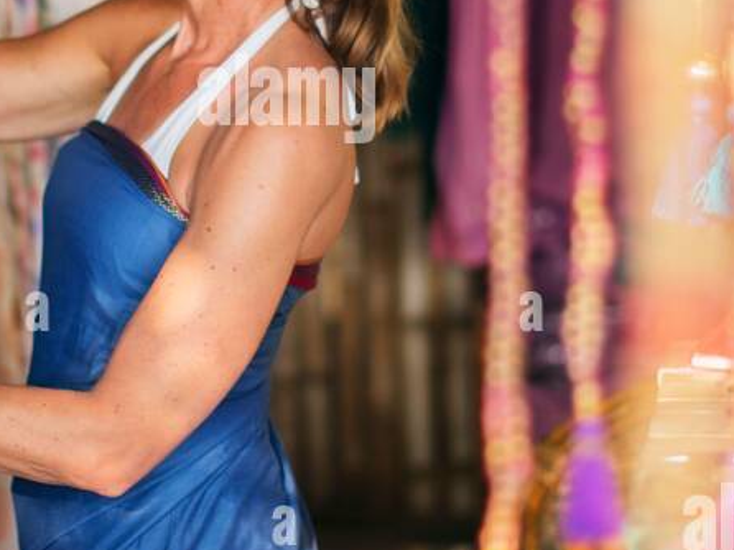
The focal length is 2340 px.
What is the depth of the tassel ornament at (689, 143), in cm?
291.0
